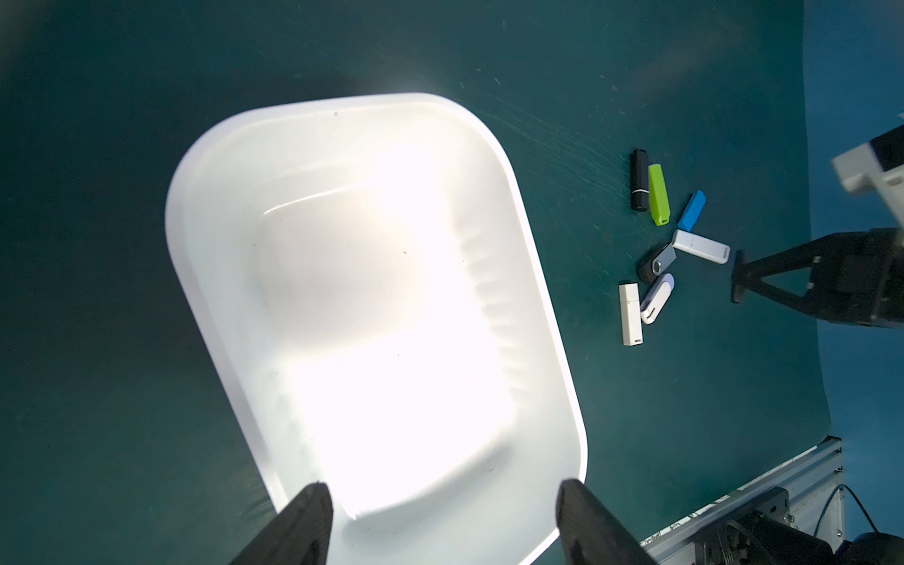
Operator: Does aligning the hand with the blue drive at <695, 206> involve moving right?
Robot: Yes
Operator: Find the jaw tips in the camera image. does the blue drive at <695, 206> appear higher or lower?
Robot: Higher
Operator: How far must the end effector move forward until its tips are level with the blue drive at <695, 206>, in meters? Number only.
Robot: 0.290
